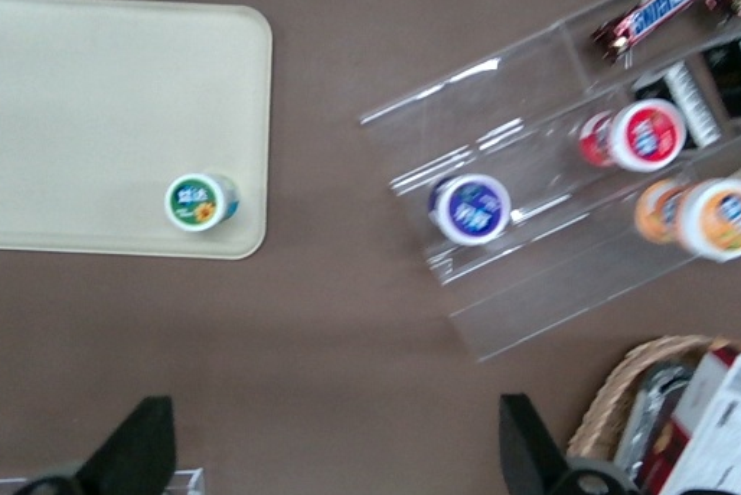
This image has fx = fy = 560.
Along the line the hand is pointing, how far ahead of the fingertips does the green gum at (196, 199) lie?
36.8 centimeters
Which way, up or down in its own camera frame, should the end effector shift to point directly at the green gum at (196, 199)?
up
Give the lateral move that would center the gripper on the green gum at (196, 199).
left by 16.1 centimeters
